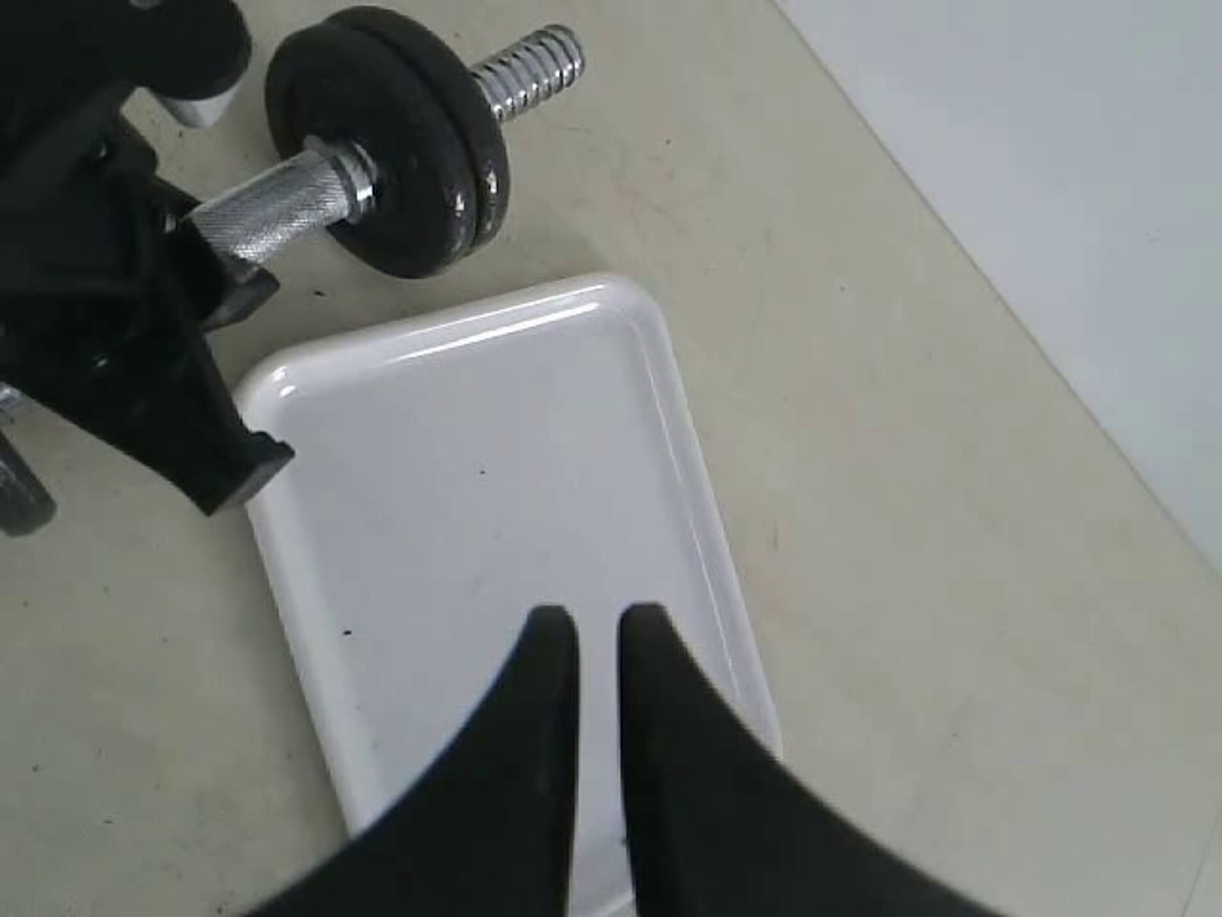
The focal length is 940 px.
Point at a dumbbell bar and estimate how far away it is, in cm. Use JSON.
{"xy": [401, 170], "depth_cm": 29.2}
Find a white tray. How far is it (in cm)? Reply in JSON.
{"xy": [499, 463], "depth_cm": 39.7}
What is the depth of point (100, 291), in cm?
22.2
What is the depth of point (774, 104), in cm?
49.2
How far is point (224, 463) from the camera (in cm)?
23.8
